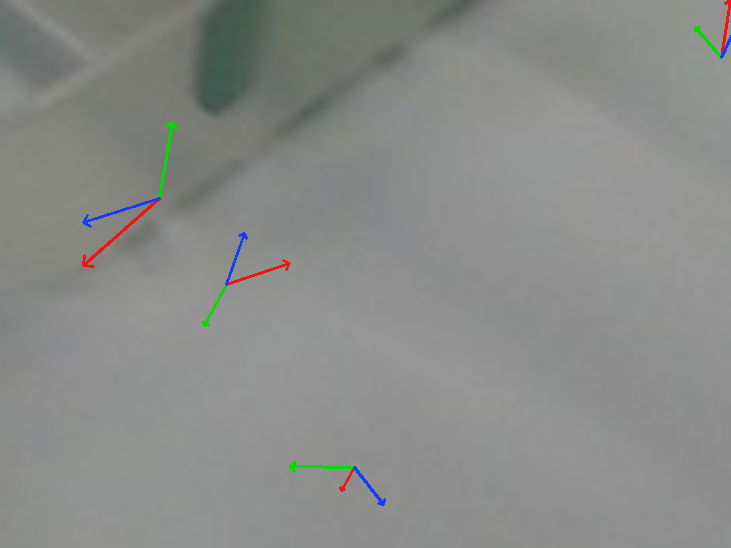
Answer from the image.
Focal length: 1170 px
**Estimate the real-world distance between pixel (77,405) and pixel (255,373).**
approx. 3.5 centimeters

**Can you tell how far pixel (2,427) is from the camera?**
approx. 22.7 centimeters

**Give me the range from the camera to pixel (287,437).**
approx. 21.7 centimeters

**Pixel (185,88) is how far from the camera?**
approx. 23.1 centimeters

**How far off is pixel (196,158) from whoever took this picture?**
approx. 24.8 centimeters

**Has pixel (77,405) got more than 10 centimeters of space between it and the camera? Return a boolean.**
true

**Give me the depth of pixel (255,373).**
approx. 22.7 centimeters

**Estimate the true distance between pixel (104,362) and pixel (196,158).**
approx. 4.6 centimeters

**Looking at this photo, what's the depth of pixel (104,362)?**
approx. 23.4 centimeters

